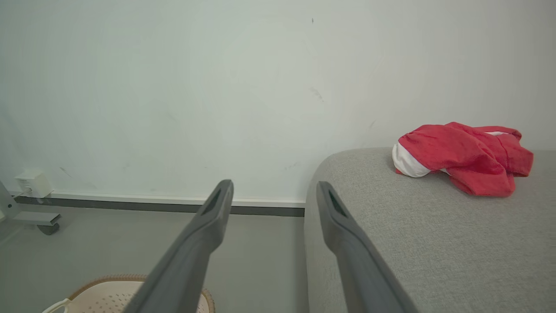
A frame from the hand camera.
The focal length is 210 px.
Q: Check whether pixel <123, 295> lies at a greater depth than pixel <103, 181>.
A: No.
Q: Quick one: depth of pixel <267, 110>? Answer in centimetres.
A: 59
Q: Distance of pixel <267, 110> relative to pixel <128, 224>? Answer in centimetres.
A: 65
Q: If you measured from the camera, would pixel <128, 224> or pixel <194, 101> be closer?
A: pixel <194, 101>
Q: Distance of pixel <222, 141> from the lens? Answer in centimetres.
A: 65
